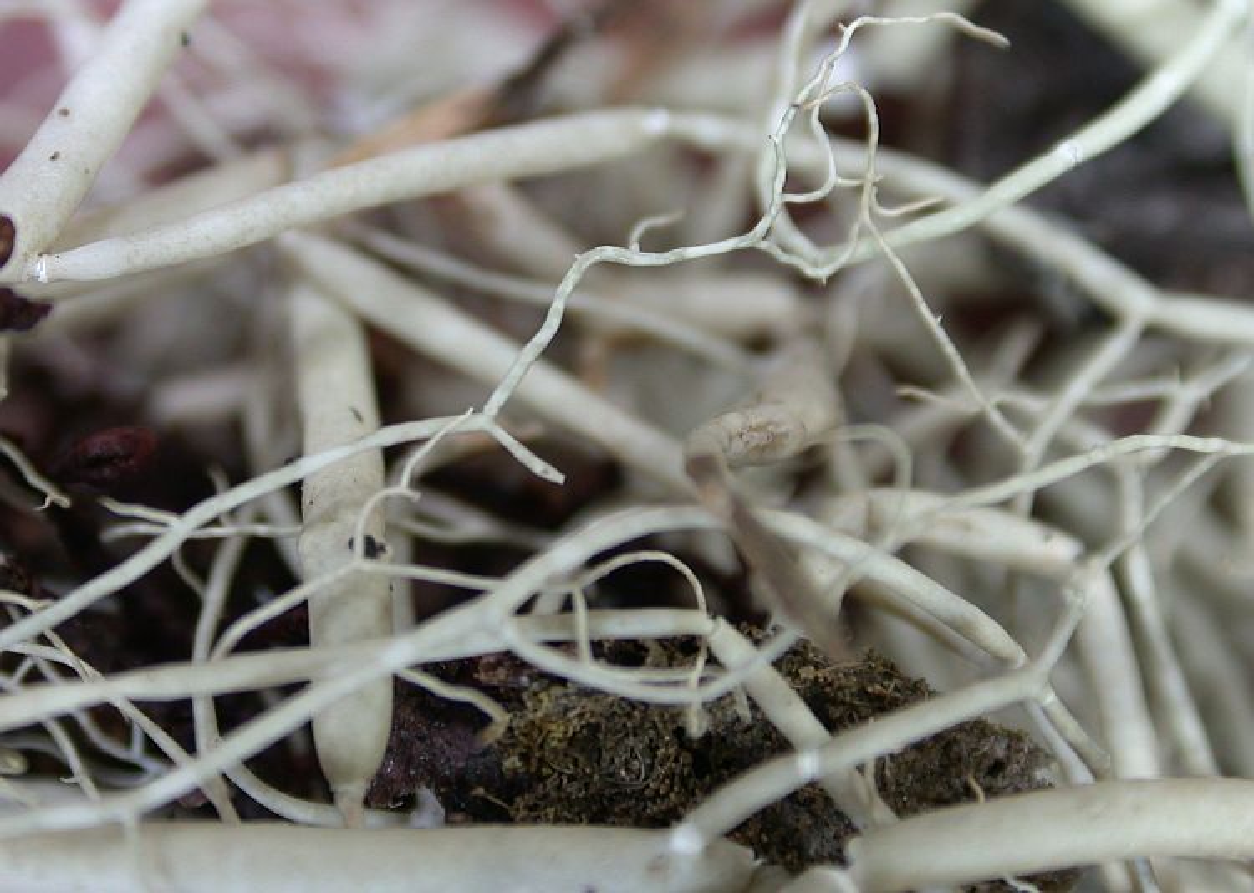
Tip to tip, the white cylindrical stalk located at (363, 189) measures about fourteen millimetres.
